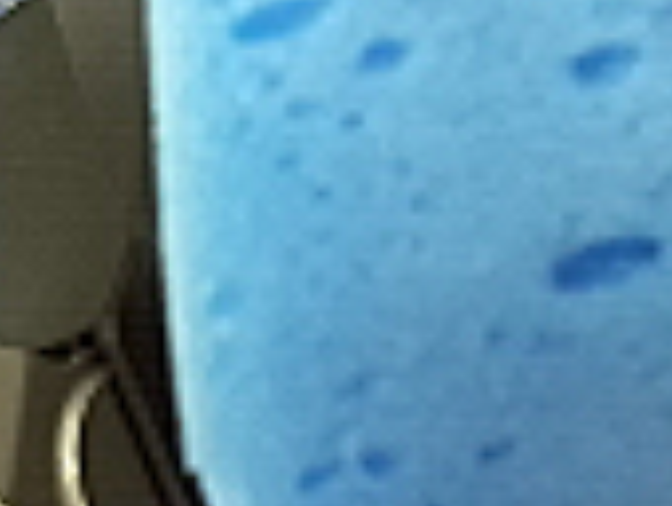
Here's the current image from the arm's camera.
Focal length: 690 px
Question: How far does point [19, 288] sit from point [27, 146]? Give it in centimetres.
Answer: 9.8

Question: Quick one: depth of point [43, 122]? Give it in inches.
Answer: 17.5

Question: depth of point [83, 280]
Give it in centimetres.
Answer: 43.0

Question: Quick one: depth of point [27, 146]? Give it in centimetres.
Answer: 45.2

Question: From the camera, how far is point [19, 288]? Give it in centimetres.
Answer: 45.8

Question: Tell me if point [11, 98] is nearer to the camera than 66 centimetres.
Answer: yes

